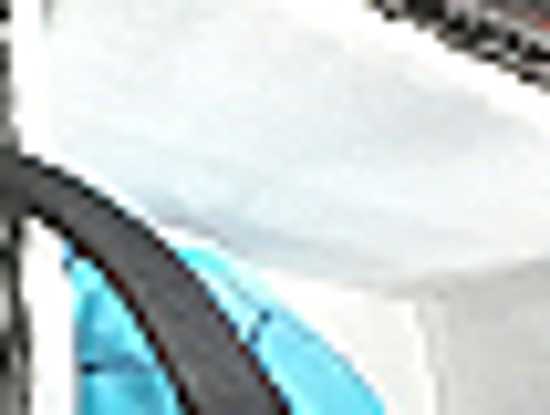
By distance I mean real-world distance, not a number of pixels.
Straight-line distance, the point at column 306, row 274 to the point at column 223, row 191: 83 mm.
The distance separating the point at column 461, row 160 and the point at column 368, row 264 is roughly 78 mm.
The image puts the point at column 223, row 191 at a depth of 357 mm.
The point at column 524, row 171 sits 382 mm from the camera.
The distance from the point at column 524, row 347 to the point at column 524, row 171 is 104 mm.
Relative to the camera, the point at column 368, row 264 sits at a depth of 428 mm.
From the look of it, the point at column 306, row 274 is 424 mm from the camera.
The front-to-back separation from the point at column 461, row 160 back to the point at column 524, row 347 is 83 mm.
